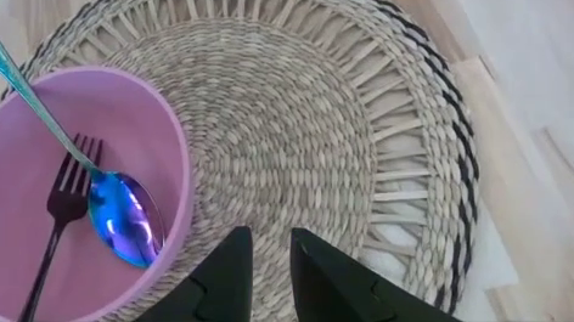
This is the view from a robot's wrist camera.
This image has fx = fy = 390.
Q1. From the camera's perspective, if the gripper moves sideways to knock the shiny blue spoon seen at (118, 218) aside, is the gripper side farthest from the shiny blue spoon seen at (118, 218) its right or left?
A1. Right

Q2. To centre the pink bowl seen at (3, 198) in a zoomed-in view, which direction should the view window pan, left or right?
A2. Left

